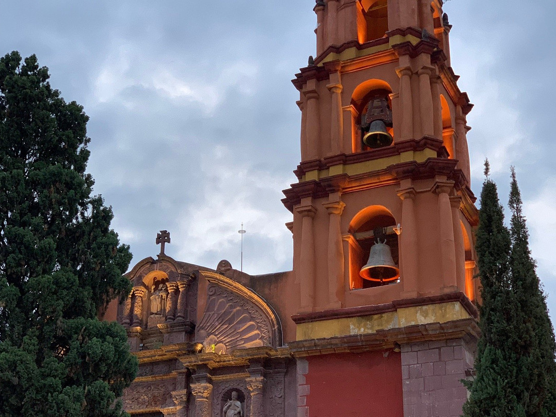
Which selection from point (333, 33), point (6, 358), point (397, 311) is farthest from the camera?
point (333, 33)

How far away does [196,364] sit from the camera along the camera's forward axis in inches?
709

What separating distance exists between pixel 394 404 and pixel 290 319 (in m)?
3.63

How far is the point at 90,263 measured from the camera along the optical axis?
14.1 meters

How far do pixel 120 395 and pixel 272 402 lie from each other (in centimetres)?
449

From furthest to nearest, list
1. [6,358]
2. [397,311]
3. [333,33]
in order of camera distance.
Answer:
1. [333,33]
2. [397,311]
3. [6,358]

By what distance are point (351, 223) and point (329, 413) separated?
3.42 metres

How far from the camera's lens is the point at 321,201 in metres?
17.3

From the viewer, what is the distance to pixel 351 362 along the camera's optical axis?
15586mm

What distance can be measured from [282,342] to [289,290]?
1.06m

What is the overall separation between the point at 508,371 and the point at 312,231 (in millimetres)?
6035

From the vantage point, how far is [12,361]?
12640 mm

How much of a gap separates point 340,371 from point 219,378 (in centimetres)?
336

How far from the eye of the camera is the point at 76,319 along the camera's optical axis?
13374mm

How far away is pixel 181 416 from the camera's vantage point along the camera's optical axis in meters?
18.0

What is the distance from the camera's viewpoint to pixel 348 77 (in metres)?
18.3

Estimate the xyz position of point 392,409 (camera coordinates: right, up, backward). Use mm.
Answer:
(1817, -3188, -15040)

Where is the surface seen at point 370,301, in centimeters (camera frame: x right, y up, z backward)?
(157, -157, -1598)

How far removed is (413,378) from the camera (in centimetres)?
1493

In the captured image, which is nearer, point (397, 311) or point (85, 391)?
point (85, 391)

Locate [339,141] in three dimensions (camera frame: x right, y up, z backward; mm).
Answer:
(1144, 1234, -17516)

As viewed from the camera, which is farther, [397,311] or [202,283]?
[202,283]

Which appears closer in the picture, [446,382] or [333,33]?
[446,382]
